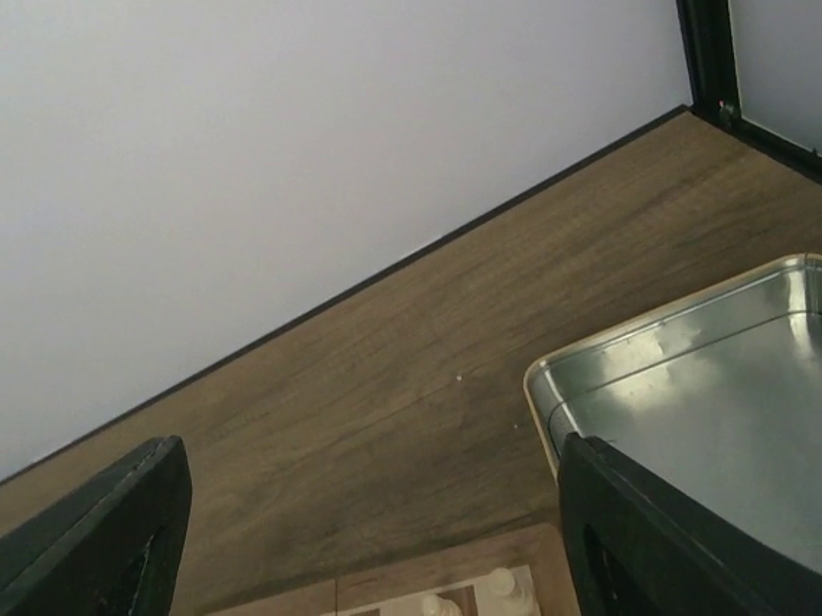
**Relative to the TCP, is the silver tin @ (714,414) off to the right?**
yep

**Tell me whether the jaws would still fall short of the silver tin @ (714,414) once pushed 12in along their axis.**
nope

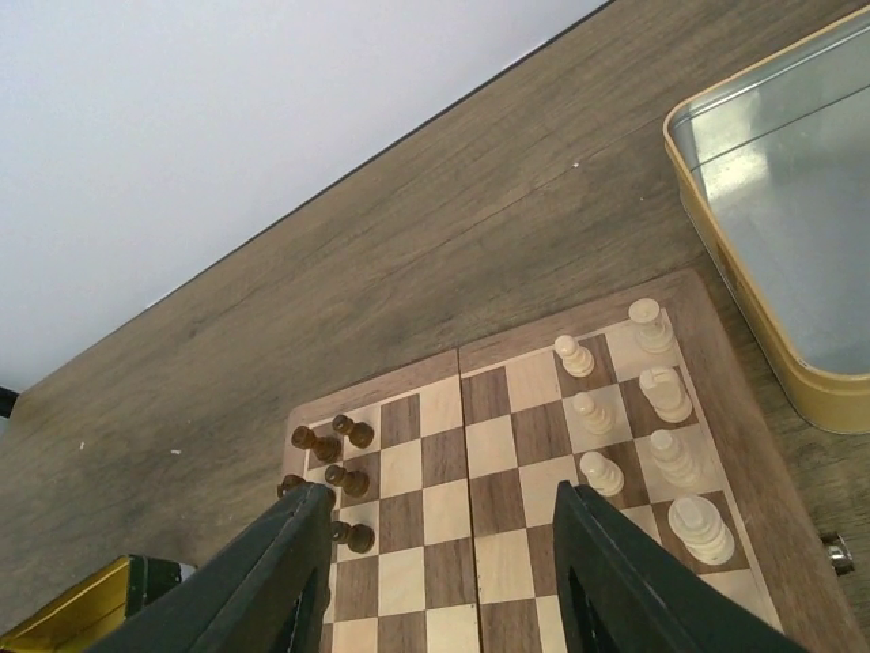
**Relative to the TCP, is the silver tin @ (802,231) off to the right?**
yep

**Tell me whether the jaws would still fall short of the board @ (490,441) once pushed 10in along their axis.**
nope

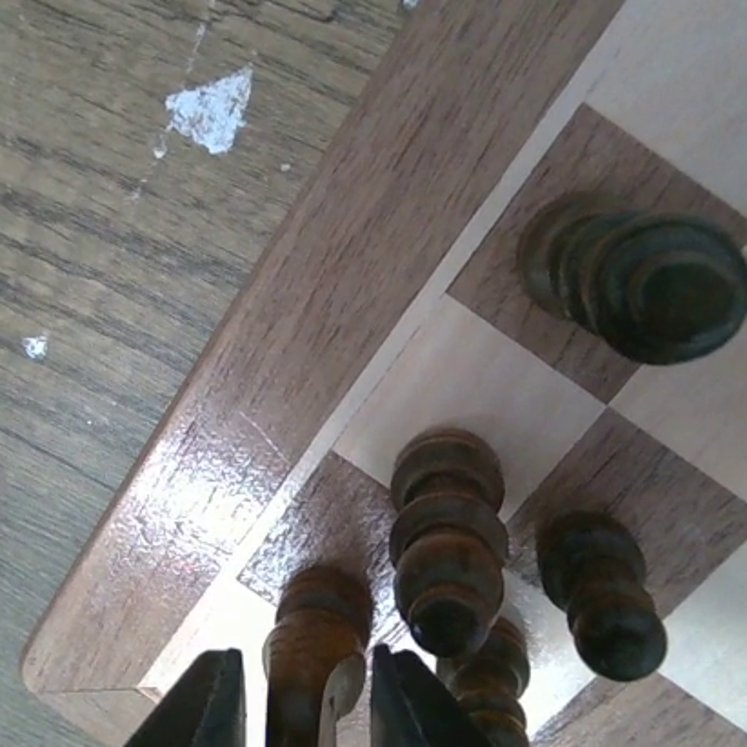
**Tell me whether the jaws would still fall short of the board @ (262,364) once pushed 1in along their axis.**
yep

